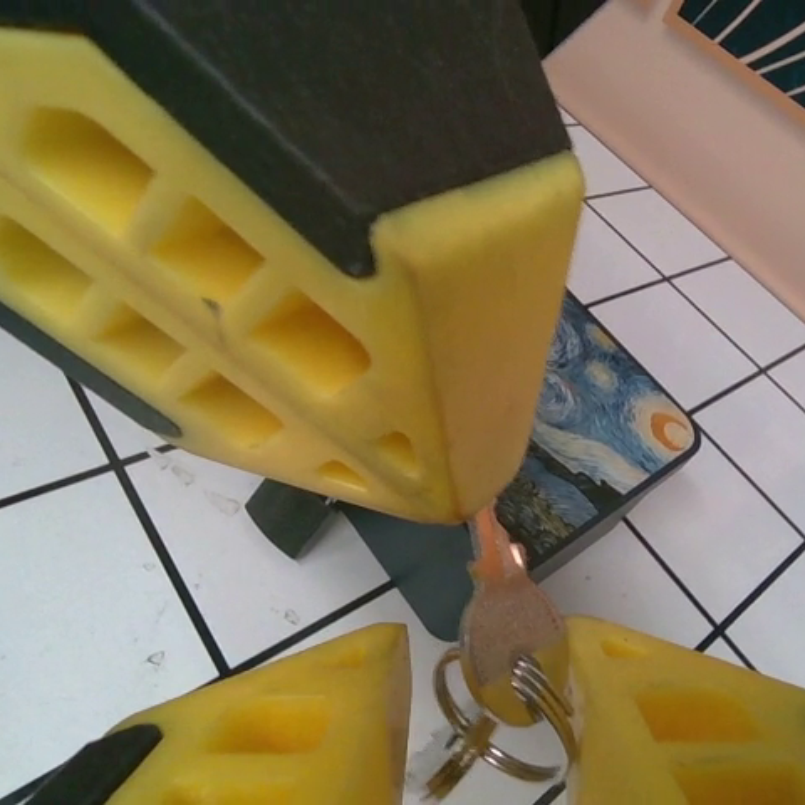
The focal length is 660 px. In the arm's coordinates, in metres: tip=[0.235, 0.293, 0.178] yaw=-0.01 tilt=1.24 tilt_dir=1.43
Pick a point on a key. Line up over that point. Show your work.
Key: at (512, 621)
Going straight down, the gripper lands at: (472, 663)
Gap right in the image ≈ 0.005 m
Gap up in the image ≈ 0.006 m
Image right, in the arm's axes = (cos(yaw), sin(yaw)) = (cos(-0.01), sin(-0.01)) = (1.000, -0.010)
Image up, in the arm's axes = (-sin(yaw), cos(yaw)) = (0.010, 1.000)
Move = gap right × image right + gap up × image up = 0.005 × (1.000, -0.010) + 0.006 × (0.010, 1.000) = (0.005, 0.006) m
Target = tip + move = (0.235, 0.293) + (0.005, 0.006) = (0.240, 0.299) m
Length of the move = √(0.005² + 0.006²) = 0.008 m
Lined up already (within 0.02 m)? 0.008 < 0.02, so yes
